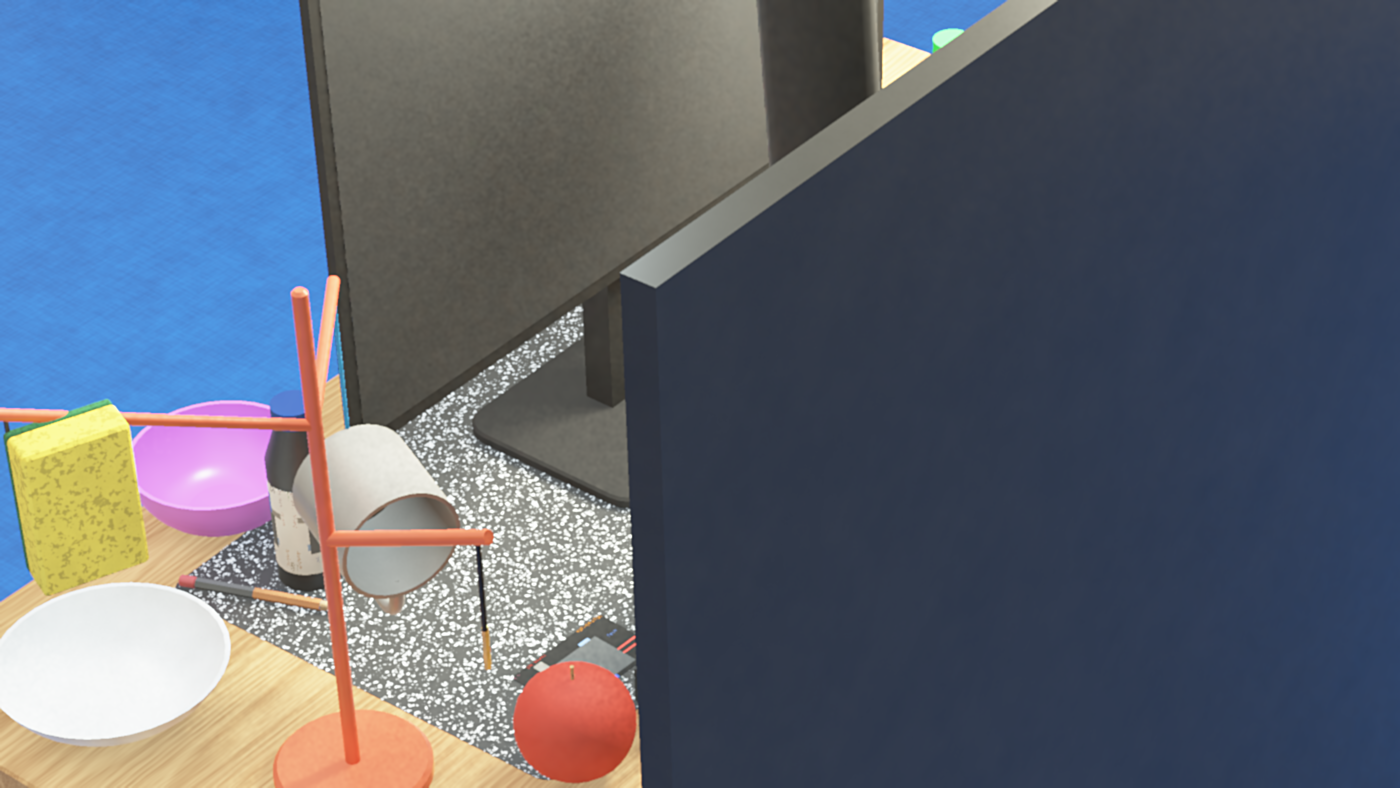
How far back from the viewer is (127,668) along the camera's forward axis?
6.688 ft

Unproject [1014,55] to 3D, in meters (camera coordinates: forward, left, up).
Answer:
(1.514, -0.155, 0.167)

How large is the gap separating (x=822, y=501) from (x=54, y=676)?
720 mm

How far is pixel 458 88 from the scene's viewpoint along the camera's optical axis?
1962 millimetres

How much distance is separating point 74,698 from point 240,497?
9.03 inches

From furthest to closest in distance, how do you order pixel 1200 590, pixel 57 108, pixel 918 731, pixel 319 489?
pixel 57 108, pixel 1200 590, pixel 319 489, pixel 918 731

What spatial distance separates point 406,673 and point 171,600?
0.548ft

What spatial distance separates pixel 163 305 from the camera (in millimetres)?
3724

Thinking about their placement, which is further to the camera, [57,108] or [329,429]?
[57,108]

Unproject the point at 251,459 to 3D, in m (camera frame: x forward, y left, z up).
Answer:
(2.209, 0.323, -0.047)

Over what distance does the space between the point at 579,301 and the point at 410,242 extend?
0.207m

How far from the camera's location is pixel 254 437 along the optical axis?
220.9 cm

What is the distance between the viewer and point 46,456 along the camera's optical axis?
1669 mm

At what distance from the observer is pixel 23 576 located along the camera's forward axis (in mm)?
3302

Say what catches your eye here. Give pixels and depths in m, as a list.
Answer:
- monitor (518, 194): 2.053 m
- mug (365, 489): 1.912 m

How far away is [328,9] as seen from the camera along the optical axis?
1.835 metres

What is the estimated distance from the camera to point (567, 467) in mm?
2199

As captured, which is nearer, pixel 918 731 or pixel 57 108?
pixel 918 731
